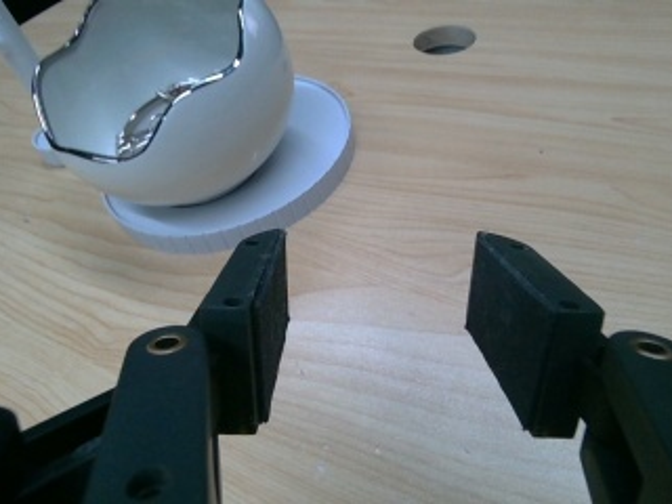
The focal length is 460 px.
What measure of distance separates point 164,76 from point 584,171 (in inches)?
10.44

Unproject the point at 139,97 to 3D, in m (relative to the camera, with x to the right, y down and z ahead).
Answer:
(-0.129, -0.101, 0.299)

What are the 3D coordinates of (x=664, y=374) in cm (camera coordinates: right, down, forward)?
(4.5, 1.7, 6.2)

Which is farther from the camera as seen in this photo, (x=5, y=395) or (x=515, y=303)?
(x=5, y=395)

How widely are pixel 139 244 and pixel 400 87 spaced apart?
21.1cm

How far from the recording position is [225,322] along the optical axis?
7.4 centimetres

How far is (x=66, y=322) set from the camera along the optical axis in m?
0.245

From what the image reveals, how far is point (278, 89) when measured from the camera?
0.229 metres

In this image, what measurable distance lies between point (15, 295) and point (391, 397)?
22.6 centimetres

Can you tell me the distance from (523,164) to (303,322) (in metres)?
0.155

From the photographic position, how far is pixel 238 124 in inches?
8.47

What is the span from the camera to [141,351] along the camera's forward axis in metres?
0.068

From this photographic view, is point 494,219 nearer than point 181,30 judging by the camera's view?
Yes

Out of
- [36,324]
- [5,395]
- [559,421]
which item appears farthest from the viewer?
[36,324]

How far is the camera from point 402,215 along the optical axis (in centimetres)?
25.1

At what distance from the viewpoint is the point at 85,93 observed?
0.270 m

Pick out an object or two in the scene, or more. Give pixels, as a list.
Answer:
- bowl (158, 99)

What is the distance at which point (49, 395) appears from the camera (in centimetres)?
21.7
